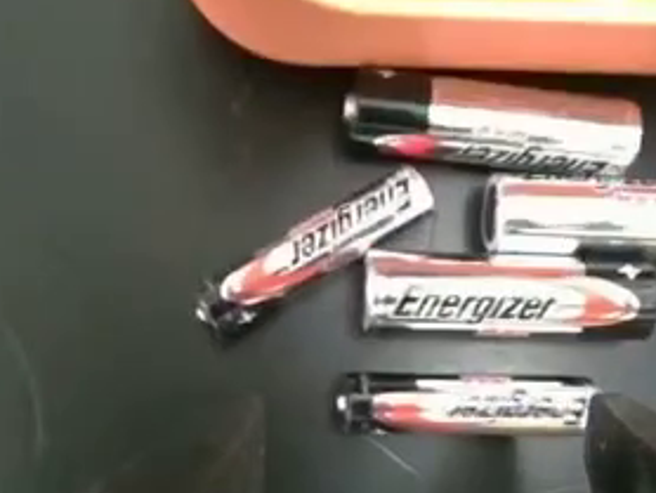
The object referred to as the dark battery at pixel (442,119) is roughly 5.2 centimetres long.
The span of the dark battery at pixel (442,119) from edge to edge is 1.4 centimetres.
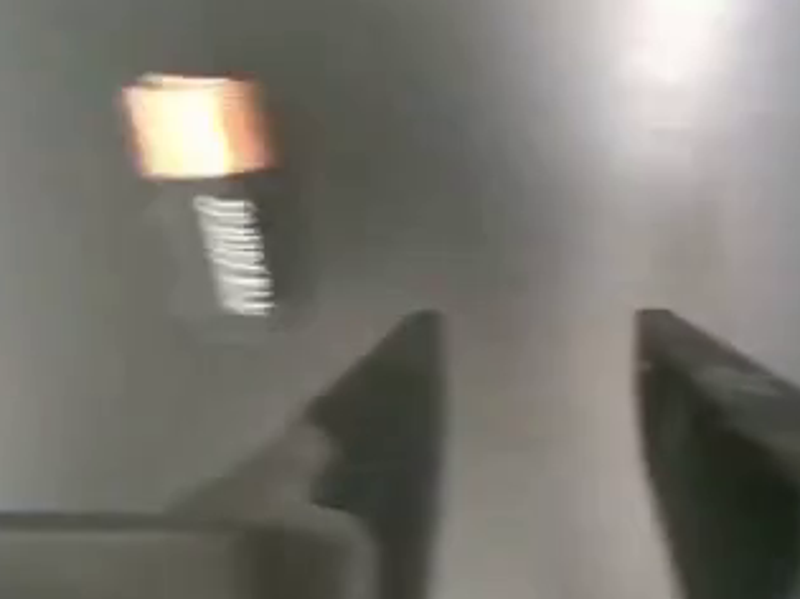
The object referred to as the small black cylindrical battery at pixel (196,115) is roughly 5.3 centimetres long.
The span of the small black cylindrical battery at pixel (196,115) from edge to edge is 2.6 centimetres.
